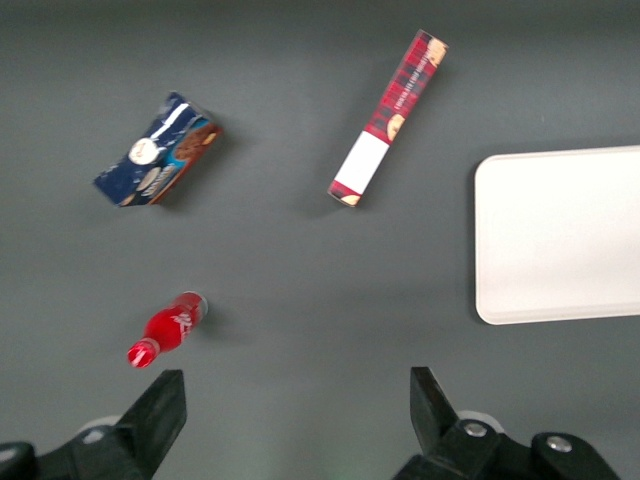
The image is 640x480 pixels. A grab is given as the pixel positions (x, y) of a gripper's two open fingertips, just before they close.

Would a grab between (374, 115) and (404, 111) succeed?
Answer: No

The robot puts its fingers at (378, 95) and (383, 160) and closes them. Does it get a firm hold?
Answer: No

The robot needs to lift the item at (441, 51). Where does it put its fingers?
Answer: [[364, 112], [401, 135]]

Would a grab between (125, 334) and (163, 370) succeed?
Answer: Yes

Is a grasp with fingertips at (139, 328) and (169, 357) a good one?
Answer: Yes

